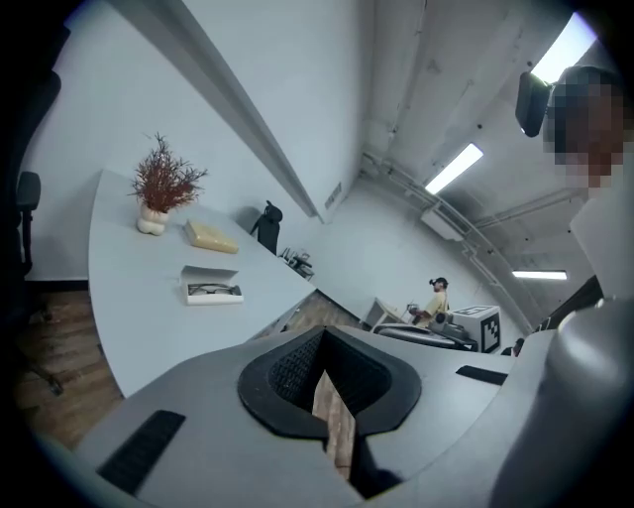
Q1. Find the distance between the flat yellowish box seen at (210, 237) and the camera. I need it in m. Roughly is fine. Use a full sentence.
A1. Along the camera's viewing axis, the flat yellowish box seen at (210, 237) is 0.5 metres out.

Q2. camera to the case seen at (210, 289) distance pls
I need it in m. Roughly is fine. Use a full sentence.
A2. Judging by eye, the case seen at (210, 289) is 0.3 metres from the camera.

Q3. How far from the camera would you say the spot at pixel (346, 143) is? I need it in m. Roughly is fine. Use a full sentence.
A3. The picture puts the spot at pixel (346, 143) at a depth of 2.0 metres.

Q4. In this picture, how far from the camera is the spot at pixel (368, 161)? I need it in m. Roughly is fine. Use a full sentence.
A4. The distance between the lens and the spot at pixel (368, 161) is 3.0 metres.

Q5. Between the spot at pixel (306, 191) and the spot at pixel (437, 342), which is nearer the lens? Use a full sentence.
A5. Between the spot at pixel (306, 191) and the spot at pixel (437, 342), the nearer to the camera turns out to be the spot at pixel (437, 342).

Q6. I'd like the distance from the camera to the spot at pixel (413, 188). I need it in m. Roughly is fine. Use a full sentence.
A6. The spot at pixel (413, 188) has a depth from the camera of 2.8 metres.

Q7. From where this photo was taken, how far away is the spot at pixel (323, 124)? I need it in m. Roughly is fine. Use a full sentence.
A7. In this image, the depth of the spot at pixel (323, 124) is roughly 1.3 metres.

